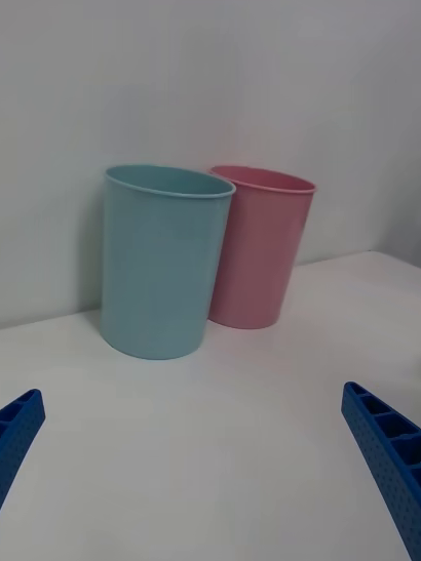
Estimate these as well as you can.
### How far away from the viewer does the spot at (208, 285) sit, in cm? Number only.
51.3

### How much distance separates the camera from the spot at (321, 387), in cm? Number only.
51.6

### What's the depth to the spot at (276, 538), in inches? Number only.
12.6

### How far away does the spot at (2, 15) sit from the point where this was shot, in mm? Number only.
410

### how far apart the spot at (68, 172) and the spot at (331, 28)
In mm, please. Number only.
515

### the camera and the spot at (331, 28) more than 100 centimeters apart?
No

